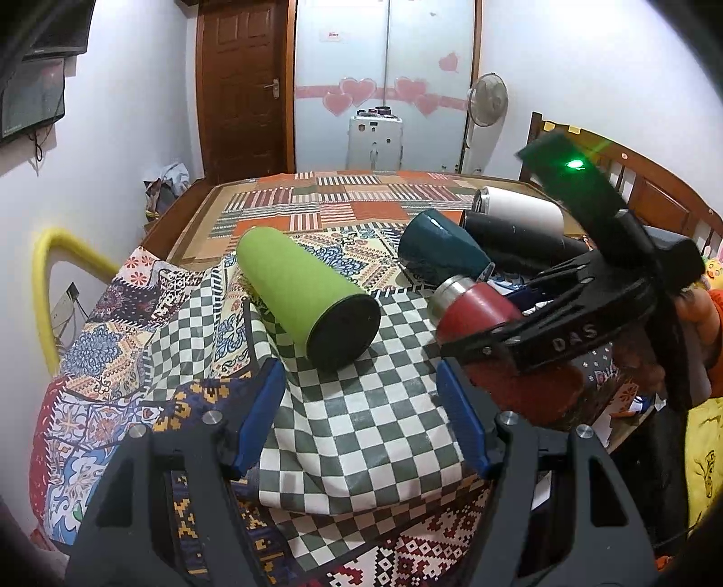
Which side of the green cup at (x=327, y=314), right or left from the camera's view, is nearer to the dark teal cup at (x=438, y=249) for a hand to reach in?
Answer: right
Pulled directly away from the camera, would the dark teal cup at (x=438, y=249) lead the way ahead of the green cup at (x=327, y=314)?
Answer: yes
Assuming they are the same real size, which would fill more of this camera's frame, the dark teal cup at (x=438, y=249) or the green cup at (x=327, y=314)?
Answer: the green cup
